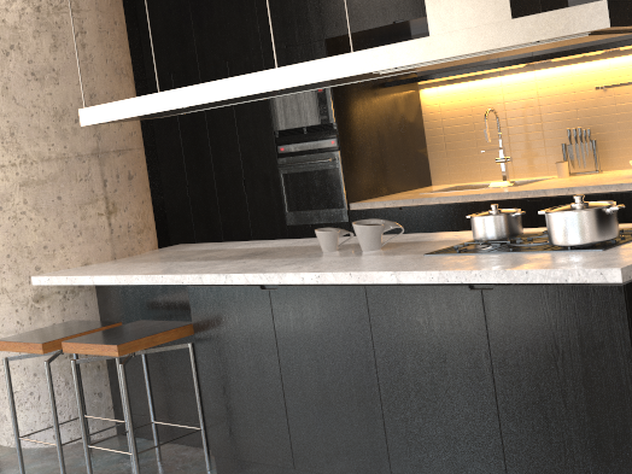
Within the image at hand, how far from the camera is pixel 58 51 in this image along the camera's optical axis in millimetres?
5846

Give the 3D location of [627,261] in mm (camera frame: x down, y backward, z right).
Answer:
(77, -3395, 996)

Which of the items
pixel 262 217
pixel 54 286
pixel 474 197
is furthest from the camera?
pixel 262 217

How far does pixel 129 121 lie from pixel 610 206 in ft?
9.63

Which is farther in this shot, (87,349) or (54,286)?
(54,286)

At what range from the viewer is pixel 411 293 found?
12.8 ft

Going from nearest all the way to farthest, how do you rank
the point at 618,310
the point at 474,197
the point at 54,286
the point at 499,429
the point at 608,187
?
the point at 618,310 → the point at 499,429 → the point at 54,286 → the point at 608,187 → the point at 474,197

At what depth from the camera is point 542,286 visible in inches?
138

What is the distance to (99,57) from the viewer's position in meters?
6.00

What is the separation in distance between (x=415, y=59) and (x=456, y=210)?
10.8ft

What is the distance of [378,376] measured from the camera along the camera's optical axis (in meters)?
4.09

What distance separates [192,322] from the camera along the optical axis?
506cm

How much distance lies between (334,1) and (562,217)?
4.23 metres

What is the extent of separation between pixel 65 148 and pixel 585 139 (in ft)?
11.8

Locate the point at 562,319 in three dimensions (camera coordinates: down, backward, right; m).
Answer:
(0.26, -3.46, 0.80)

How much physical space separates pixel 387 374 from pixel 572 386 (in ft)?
2.63

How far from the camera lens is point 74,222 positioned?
5913 mm

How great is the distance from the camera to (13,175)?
19.2 feet

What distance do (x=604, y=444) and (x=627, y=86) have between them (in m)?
4.32

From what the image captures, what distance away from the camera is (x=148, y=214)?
6.33 metres

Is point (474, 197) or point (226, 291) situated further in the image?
point (474, 197)

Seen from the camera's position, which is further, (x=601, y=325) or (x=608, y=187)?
(x=608, y=187)

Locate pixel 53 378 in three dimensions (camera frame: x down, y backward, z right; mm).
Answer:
(763, -5960, -1426)
